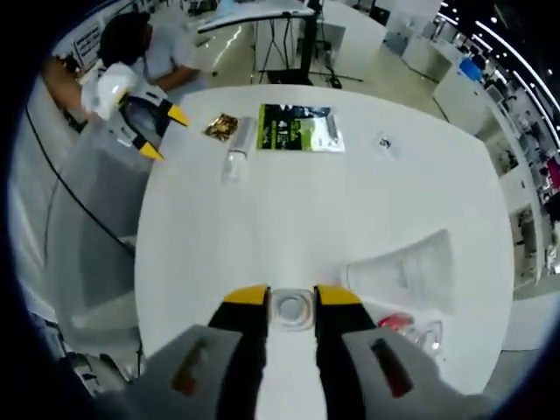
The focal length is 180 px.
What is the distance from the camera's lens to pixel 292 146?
305mm

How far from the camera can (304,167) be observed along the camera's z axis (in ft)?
0.97

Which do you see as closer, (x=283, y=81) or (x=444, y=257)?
(x=444, y=257)

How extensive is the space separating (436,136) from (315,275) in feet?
1.64

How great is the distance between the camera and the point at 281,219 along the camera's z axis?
265 millimetres

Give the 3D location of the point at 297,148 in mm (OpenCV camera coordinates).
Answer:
(10, -98, 305)

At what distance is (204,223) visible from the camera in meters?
0.25

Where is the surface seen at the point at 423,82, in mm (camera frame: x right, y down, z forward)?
(2321, -2162, 2045)

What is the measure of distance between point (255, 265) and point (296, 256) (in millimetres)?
58

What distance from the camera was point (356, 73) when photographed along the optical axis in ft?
5.17

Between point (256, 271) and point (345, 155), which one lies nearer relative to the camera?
point (256, 271)

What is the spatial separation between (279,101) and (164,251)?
1.192 feet

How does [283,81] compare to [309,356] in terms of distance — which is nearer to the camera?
[309,356]

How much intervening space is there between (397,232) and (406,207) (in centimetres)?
5.4

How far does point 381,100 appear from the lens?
1.284ft

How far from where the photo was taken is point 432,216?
0.29 metres

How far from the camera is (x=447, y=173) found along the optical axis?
333 mm

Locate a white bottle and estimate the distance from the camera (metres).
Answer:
(290, 311), 0.094 metres
